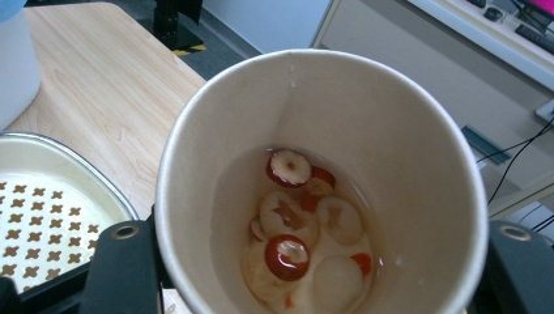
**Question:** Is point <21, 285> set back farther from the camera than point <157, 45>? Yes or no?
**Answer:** No.

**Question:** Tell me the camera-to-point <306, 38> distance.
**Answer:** Roughly 146.1cm.

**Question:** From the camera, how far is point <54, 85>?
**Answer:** Roughly 38.4cm.

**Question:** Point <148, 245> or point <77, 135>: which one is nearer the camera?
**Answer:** Point <148, 245>.

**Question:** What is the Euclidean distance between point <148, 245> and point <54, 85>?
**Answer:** Roughly 43.7cm.

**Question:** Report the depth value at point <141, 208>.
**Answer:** Roughly 31.7cm.

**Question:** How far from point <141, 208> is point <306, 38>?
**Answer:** Roughly 135.9cm.

